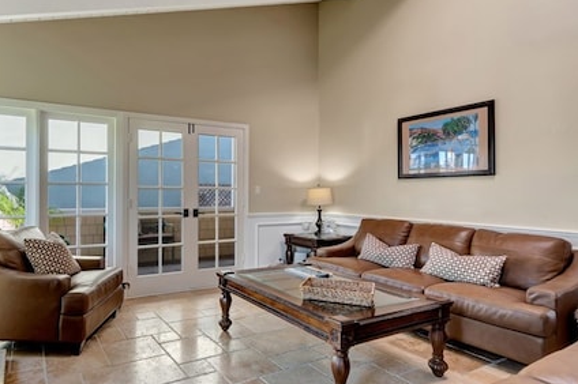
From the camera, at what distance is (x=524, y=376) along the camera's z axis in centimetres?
174

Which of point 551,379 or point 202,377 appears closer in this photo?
point 551,379

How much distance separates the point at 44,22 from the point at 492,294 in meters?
4.47

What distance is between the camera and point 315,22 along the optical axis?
5560 millimetres

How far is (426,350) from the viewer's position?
9.90ft

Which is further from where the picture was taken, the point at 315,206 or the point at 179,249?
the point at 315,206

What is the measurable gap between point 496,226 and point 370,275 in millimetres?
1233

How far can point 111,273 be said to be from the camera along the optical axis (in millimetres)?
3128

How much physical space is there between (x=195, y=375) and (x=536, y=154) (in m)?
3.20

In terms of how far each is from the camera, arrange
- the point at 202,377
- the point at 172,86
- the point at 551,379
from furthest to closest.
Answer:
the point at 172,86, the point at 202,377, the point at 551,379

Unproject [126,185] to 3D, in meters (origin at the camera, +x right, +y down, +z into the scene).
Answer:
(-1.75, -0.07, 3.97)

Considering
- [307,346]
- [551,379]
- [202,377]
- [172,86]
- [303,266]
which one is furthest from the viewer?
[172,86]

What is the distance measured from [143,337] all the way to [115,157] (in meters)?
1.96

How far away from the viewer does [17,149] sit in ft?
11.1

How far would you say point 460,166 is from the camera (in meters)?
4.02

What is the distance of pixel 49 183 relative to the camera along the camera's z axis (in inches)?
139

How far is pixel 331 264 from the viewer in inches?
154

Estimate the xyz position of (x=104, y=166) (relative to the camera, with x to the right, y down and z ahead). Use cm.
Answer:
(-198, -27, 393)

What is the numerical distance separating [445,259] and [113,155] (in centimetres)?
334

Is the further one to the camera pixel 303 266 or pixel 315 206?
pixel 315 206

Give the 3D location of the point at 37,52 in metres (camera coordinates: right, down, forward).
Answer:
(-2.40, -1.34, 3.43)

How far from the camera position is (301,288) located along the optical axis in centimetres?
250

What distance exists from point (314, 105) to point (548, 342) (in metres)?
3.79
